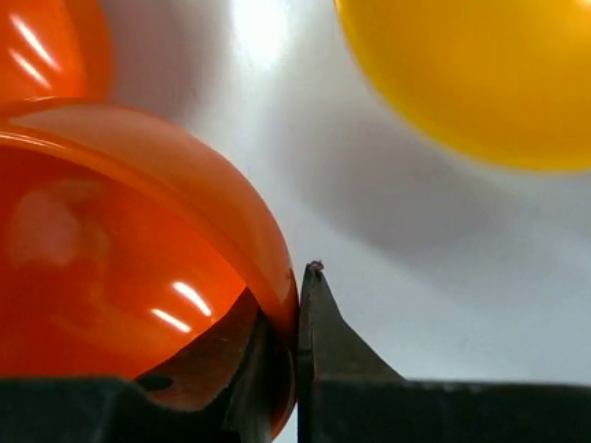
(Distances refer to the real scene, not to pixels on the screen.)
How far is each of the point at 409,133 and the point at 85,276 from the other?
0.125 meters

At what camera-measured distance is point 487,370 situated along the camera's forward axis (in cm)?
23.7

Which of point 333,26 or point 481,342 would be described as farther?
point 481,342

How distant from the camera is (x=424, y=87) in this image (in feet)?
0.472

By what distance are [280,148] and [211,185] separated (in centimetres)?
11.2

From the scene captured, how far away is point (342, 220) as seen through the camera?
231 millimetres

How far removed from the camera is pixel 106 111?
11.9cm

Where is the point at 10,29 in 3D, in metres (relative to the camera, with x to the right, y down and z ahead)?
(-0.122, -0.082, 0.230)

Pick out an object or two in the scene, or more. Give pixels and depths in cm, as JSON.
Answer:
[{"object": "tilted red bowl", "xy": [40, 244], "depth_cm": 16.6}]

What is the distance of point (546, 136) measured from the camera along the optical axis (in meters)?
0.141

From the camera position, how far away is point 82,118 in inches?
4.32

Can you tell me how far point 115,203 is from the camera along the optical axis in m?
0.167

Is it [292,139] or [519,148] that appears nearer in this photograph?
[519,148]

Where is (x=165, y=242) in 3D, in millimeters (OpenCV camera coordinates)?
(-41, 6, 171)

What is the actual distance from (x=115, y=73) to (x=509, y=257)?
186 mm

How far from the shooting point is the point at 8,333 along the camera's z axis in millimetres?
164

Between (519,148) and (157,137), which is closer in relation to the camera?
(157,137)

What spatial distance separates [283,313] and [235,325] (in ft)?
0.038
